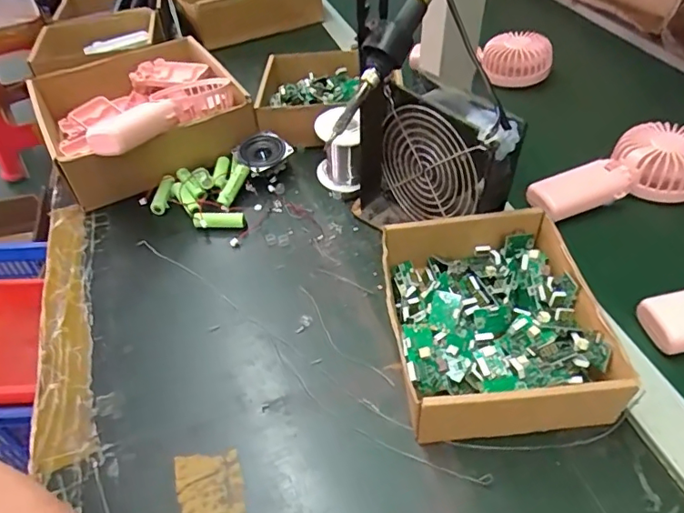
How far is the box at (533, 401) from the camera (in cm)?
38.9
